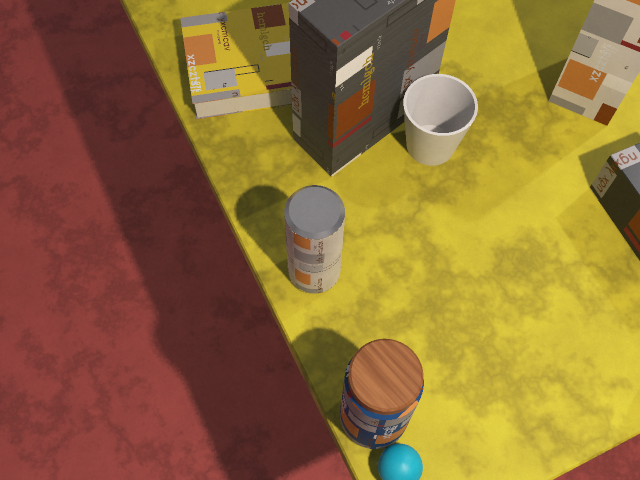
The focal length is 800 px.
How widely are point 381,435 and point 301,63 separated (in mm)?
342

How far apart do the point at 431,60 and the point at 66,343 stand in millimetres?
1013

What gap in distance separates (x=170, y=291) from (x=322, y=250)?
93.5 centimetres

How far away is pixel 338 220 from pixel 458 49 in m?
0.354

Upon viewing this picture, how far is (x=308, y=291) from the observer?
79.8 cm

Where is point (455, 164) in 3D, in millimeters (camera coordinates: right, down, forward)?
(147, -82, 872)

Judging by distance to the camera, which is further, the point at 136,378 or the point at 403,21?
the point at 136,378

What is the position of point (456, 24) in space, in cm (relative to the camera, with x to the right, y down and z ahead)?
(16.2, -25.6, 95.6)

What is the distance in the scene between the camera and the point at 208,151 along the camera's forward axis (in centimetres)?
87.6

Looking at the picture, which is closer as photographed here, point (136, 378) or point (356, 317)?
point (356, 317)

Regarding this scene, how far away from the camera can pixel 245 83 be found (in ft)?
2.882

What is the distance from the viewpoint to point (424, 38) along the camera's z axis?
774 millimetres

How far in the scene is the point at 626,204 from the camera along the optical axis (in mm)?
808

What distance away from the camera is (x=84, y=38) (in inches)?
73.24

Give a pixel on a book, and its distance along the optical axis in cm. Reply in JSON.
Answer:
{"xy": [238, 60], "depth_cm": 89.2}

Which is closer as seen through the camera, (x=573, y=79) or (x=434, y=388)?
(x=434, y=388)

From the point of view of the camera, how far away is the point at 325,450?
4.797 feet

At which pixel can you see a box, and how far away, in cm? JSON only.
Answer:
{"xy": [358, 69], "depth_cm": 72.4}

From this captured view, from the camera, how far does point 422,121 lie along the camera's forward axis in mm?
882
